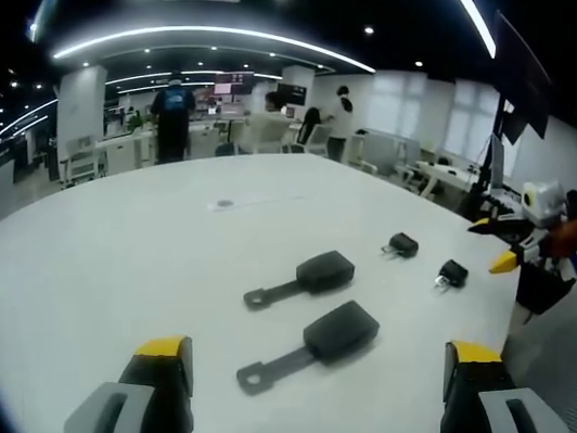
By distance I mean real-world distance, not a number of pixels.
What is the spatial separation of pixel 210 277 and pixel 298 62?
24.859 feet

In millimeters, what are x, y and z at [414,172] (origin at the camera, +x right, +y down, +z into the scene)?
(1720, -649, 2796)

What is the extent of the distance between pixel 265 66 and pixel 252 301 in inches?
297.07

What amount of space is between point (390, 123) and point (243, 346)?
19.990ft

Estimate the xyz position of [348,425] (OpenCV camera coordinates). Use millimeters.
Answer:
(47, 183, 134)

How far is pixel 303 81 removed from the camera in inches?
253.49

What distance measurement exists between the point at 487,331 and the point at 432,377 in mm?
147

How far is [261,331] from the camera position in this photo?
0.770 ft

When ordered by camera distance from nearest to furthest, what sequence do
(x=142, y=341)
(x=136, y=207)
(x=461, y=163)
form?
(x=142, y=341) < (x=136, y=207) < (x=461, y=163)

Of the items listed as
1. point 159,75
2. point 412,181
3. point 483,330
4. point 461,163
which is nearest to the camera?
point 483,330

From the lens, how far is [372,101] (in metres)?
5.392

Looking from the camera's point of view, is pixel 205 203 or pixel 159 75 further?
pixel 159 75

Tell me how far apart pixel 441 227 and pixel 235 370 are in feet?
2.070

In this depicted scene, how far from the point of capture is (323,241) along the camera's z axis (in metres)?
0.431

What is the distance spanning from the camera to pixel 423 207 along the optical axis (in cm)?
69.8

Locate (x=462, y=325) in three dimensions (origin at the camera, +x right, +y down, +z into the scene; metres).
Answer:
(0.249, 0.154, 0.234)

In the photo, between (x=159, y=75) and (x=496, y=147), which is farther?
(x=159, y=75)

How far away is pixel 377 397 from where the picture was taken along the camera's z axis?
0.158m

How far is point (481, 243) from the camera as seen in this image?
486 mm

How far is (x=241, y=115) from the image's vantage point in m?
3.656

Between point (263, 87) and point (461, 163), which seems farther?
point (263, 87)

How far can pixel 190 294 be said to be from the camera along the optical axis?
27.5 cm

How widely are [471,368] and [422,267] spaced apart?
14.20 inches
